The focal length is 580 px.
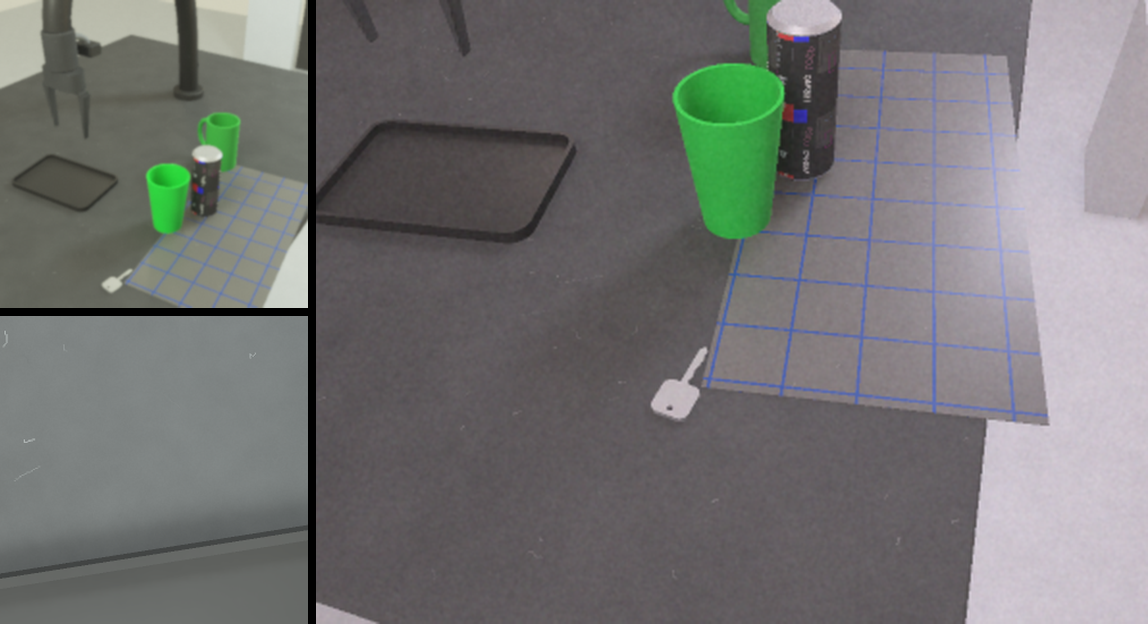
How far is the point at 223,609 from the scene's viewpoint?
25.1 cm

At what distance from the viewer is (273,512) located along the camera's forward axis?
0.254 meters

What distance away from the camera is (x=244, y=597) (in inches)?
9.92

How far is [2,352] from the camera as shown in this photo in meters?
0.242

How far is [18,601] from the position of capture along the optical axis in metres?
0.244

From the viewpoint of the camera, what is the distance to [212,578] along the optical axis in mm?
251

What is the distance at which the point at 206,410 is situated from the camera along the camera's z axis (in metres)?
0.250

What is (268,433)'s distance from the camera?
25.3 centimetres

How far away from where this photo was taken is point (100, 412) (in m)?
0.247
